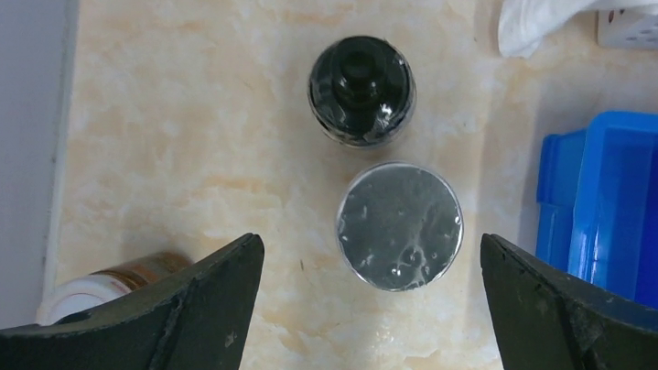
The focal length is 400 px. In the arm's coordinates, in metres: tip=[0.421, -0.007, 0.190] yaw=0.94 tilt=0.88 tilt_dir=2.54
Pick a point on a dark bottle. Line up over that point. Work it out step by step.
Dark bottle: pixel (361, 81)
Going straight down, the gripper lands at: (371, 238)
Offset right in the image ≈ -0.006 m
Offset up in the image ≈ 0.070 m
Image right, in the arm's axes = (cos(yaw), sin(yaw)) = (cos(0.94), sin(0.94)) = (0.590, 0.808)
Image up, in the arm's axes = (-sin(yaw), cos(yaw)) = (-0.808, 0.590)
Move = offset right × image right + offset up × image up = -0.006 × (0.590, 0.808) + 0.070 × (-0.808, 0.590) = (-0.060, 0.036) m
Target = tip + move = (0.421, -0.007) + (-0.060, 0.036) = (0.361, 0.029) m
Distance to move = √((-0.060)² + 0.036²) = 0.070 m
Lined up before moving (within 0.02 m)? 0.070 ≥ 0.02, so no
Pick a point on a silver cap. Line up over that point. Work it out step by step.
Silver cap: pixel (399, 217)
Going straight down, the gripper lands at: (371, 238)
Offset right in the image ≈ 0.012 m
Offset up in the image ≈ 0.009 m
Image right, in the arm's axes = (cos(yaw), sin(yaw)) = (cos(0.94), sin(0.94)) = (0.590, 0.808)
Image up, in the arm's axes = (-sin(yaw), cos(yaw)) = (-0.808, 0.590)
Move = offset right × image right + offset up × image up = 0.012 × (0.590, 0.808) + 0.009 × (-0.808, 0.590) = (0.000, 0.015) m
Target = tip + move = (0.421, -0.007) + (0.000, 0.015) = (0.421, 0.008) m
Distance to move = √(0.000² + 0.015²) = 0.015 m
Lined up before moving (within 0.02 m)? 0.015 < 0.02, so yes
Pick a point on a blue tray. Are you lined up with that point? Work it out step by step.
Blue tray: pixel (626, 171)
Going straight down, the gripper lands at: (371, 238)
Offset right in the image ≈ 0.197 m
Offset up in the image ≈ 0.039 m
Image right, in the arm's axes = (cos(yaw), sin(yaw)) = (cos(0.94), sin(0.94)) = (0.590, 0.808)
Image up, in the arm's axes = (-sin(yaw), cos(yaw)) = (-0.808, 0.590)
Move = offset right × image right + offset up × image up = 0.197 × (0.590, 0.808) + 0.039 × (-0.808, 0.590) = (0.085, 0.182) m
Target = tip + move = (0.421, -0.007) + (0.085, 0.182) = (0.506, 0.175) m
Distance to move = √(0.085² + 0.182²) = 0.201 m
Lined up (within 0.02 m)? 0.201 ≥ 0.02, so no
